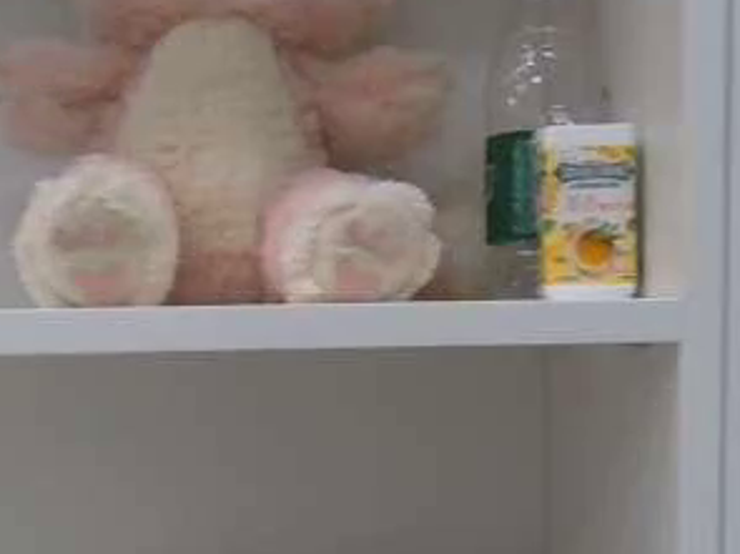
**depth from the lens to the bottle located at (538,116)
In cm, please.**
50.1 cm

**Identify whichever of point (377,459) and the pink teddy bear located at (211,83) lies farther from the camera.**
point (377,459)

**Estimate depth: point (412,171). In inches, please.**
23.6 in

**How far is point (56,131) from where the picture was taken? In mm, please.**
530 mm

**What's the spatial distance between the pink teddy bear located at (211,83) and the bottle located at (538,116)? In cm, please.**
16.5 cm

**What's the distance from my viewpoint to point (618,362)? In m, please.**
0.488 m

